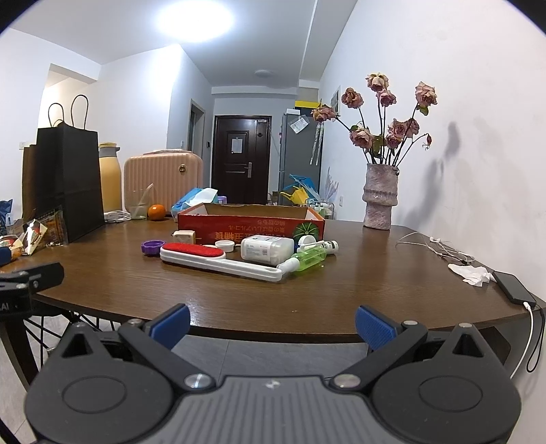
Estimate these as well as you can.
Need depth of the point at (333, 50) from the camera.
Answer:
2320 mm
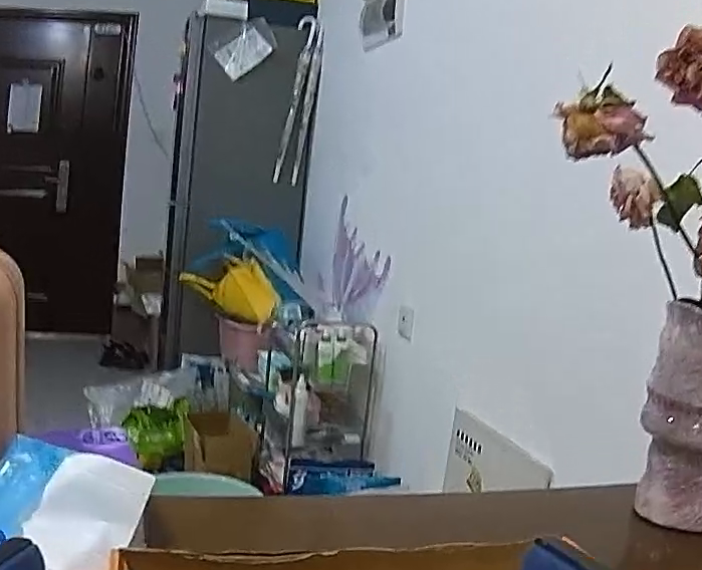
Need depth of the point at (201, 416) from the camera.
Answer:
2599 mm
